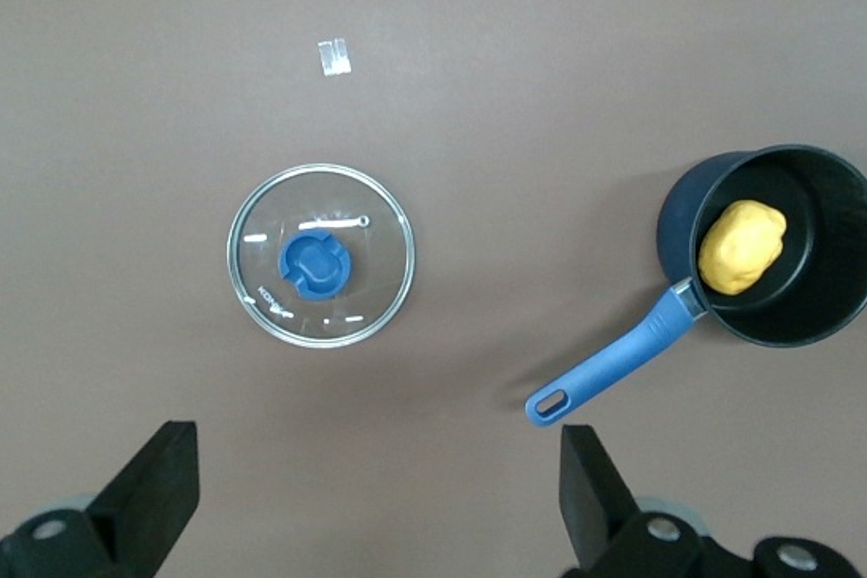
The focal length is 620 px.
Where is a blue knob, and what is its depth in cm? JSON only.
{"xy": [315, 264], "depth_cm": 52.2}
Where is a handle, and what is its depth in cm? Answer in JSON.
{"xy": [678, 308], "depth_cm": 50.7}
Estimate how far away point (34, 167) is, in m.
0.556
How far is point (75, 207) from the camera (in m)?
0.560
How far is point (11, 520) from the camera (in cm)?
58.1
